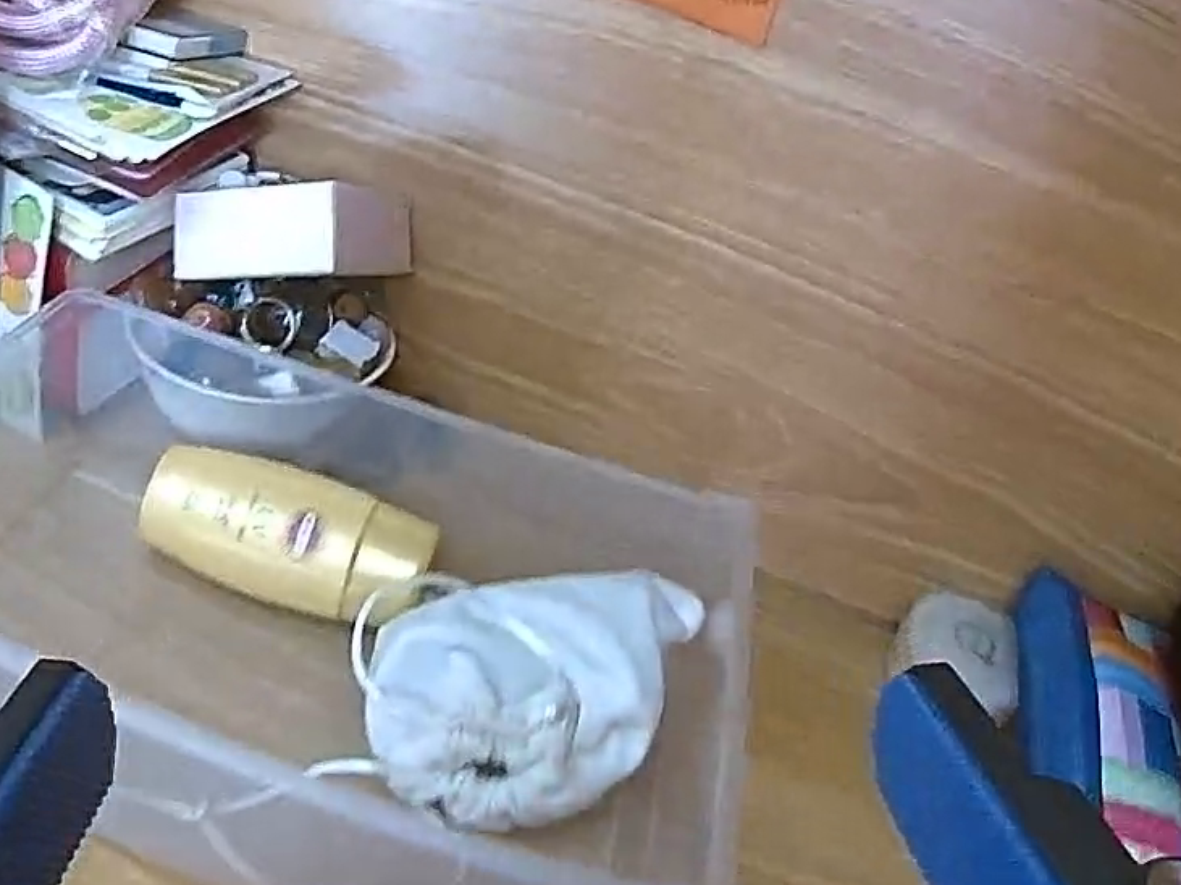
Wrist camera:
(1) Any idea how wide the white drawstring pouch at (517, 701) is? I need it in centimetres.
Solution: about 8.7 cm
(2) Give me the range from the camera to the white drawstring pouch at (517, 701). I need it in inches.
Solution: about 11.0 in
